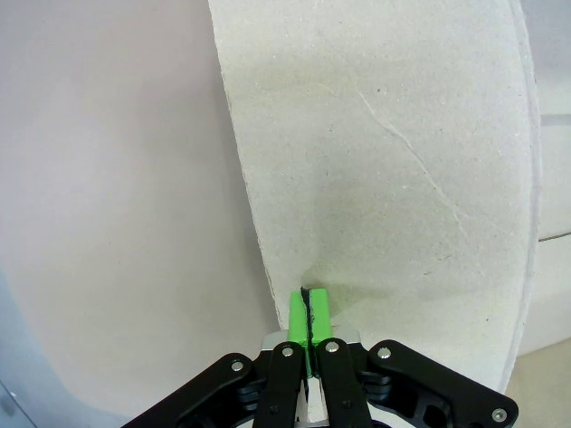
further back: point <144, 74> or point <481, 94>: point <144, 74>
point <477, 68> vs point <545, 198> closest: point <477, 68>
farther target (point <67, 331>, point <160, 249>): point <67, 331>
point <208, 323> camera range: 25.6cm
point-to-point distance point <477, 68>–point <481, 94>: 1.1cm
